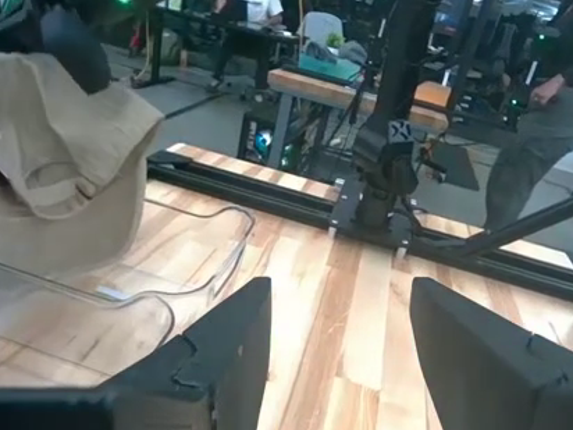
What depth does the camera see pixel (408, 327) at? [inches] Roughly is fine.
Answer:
20in
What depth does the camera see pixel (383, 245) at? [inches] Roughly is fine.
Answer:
26in
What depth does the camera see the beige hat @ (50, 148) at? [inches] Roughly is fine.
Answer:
17in
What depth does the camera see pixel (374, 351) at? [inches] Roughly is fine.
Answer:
18in
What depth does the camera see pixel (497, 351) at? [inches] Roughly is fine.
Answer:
3in
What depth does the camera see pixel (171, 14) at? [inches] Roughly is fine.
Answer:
176in
